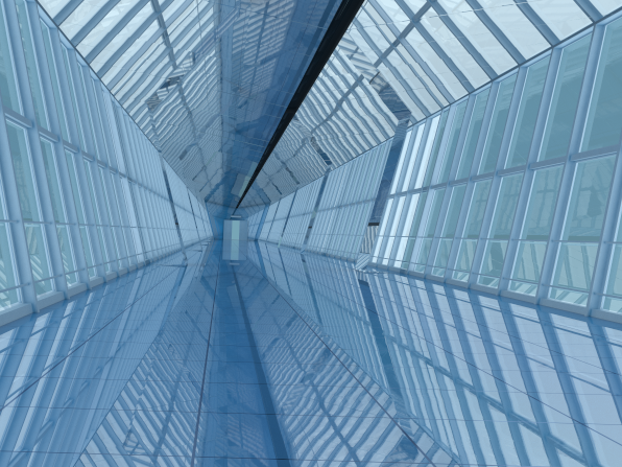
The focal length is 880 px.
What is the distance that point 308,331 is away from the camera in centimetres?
938

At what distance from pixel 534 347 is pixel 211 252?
1318 inches

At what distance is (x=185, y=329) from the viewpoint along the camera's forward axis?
9.10 meters

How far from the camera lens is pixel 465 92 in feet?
73.6

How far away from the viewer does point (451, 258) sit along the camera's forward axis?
20.8 m

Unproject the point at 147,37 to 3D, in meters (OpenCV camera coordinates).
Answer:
(-2.83, -3.28, 15.09)

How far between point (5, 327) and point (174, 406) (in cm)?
398

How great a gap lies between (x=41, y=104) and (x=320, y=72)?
1229cm

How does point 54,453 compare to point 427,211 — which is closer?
point 54,453

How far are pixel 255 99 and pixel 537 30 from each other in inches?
278

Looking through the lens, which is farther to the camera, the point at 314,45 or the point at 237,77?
the point at 237,77

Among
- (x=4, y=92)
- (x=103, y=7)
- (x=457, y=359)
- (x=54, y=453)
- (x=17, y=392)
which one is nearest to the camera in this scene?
(x=54, y=453)

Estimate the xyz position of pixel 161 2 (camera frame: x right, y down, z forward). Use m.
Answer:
(-2.13, -3.18, 12.31)

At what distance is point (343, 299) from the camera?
560 inches

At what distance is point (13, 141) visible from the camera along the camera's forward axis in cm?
2270

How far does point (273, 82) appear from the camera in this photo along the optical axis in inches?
663

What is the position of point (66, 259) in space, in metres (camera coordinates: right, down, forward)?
(-5.96, 0.62, 22.48)

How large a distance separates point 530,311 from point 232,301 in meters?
4.07

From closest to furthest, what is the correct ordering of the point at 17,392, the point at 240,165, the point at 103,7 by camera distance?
1. the point at 17,392
2. the point at 103,7
3. the point at 240,165

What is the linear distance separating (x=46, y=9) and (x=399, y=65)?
249 inches

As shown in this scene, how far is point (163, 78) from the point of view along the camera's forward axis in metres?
19.6

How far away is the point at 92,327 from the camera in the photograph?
893cm
